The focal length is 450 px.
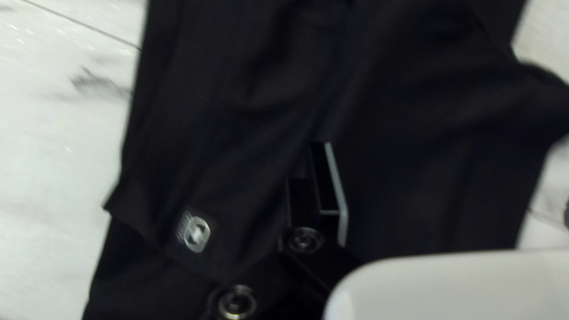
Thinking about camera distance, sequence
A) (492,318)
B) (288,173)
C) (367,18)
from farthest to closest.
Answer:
(288,173) > (367,18) > (492,318)

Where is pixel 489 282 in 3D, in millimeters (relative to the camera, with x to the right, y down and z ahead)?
(34, 20, 76)

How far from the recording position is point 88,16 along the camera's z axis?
0.232 meters

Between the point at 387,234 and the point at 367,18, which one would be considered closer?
the point at 367,18

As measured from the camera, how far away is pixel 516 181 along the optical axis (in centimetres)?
27.2

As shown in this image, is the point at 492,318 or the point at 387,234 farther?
the point at 387,234

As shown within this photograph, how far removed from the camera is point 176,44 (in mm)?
227

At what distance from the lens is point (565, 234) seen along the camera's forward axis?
28.6 centimetres

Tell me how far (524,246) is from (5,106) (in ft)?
1.042

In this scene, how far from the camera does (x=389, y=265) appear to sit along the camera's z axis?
0.080 meters

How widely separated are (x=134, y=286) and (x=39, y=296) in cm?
7.0

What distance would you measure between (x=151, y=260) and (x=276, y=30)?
147 mm

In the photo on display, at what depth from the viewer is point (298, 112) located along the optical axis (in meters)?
0.235

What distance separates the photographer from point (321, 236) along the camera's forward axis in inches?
4.24

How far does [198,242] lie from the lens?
24.5cm

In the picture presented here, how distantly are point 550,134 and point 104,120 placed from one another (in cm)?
25.1

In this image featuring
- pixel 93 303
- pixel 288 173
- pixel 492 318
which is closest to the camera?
pixel 492 318

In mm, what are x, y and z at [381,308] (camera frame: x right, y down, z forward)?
(15, 24, 73)

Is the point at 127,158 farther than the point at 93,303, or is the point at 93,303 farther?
the point at 93,303

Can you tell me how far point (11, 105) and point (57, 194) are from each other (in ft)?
0.184

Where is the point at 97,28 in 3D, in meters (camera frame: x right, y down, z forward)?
(-0.100, -0.070, 0.234)

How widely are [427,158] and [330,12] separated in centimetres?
9.8

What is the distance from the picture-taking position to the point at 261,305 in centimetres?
9.6
